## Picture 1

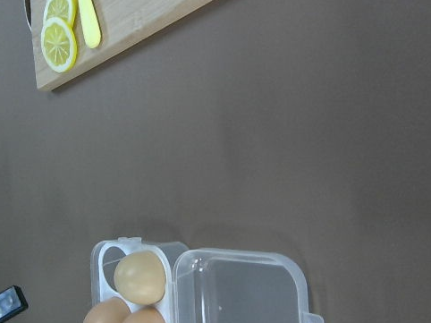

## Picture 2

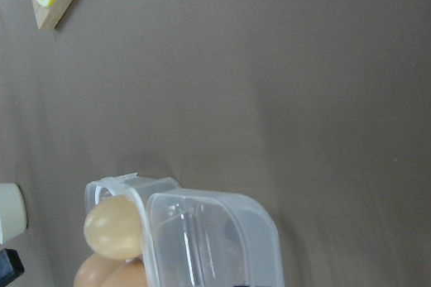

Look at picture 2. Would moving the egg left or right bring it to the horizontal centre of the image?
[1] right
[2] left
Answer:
1
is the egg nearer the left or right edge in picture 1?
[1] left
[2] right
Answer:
1
